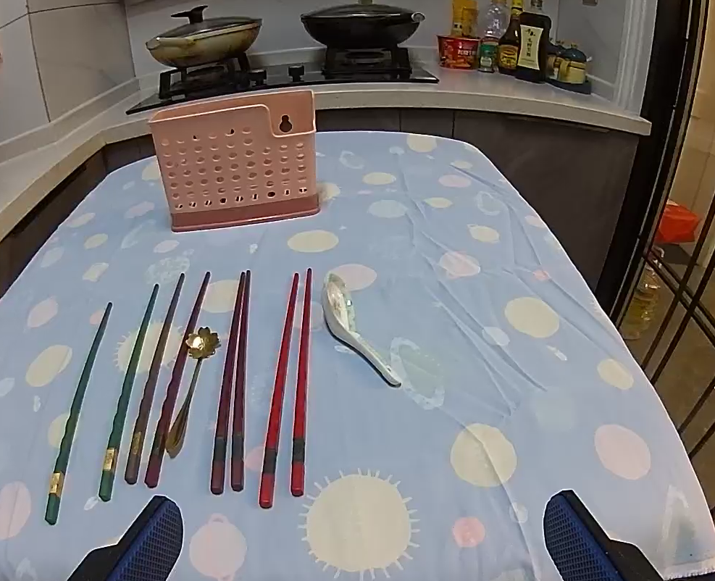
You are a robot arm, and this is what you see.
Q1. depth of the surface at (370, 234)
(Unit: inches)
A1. Maybe 19.5 inches.

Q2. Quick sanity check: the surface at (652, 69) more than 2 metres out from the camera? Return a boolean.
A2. False

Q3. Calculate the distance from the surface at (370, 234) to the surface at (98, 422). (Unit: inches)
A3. I'd say 13.1 inches.

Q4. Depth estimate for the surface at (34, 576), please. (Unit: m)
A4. Its depth is about 0.187 metres.

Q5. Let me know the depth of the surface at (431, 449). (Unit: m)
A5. It's about 0.271 metres away.

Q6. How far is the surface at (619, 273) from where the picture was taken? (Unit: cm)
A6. 120.6 centimetres, roughly.

